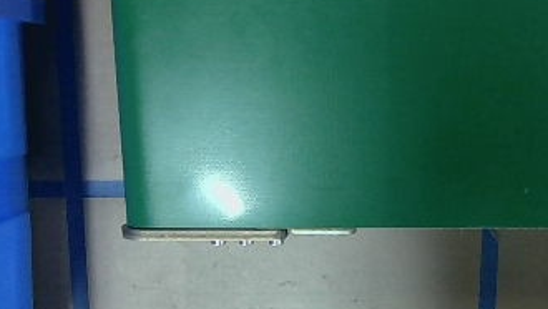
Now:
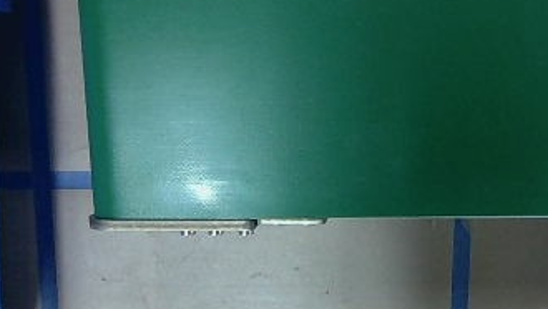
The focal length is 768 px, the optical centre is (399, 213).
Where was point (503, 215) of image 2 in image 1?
[532, 224]
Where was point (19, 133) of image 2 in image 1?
[51, 143]
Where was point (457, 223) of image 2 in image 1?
[485, 233]
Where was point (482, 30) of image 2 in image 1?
[510, 40]
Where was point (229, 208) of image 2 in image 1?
[259, 218]
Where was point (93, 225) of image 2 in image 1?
[126, 234]
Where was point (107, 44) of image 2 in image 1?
[139, 56]
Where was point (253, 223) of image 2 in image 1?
[283, 233]
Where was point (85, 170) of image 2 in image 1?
[117, 179]
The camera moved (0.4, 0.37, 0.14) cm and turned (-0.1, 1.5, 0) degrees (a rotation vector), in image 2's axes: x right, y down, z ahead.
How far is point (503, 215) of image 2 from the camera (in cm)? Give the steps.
Match in image 1: (532, 224)
Lens distortion: small
Without the rotation = (532, 224) rotated by (0.1, -1.5, 0) degrees = (511, 223)
Disparity in x = 511 - 503 = 8 px, too small to triangulate
Estimated depth ≈ 37.5 cm
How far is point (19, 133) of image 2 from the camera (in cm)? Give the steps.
Match in image 1: (51, 143)
Lens distortion: small
Without the rotation = (51, 143) rotated by (0.1, -1.5, 0) degrees = (26, 141)
Disparity in y = 141 - 133 = 8 px, too small to triangulate
Estimated depth ≈ 43.2 cm
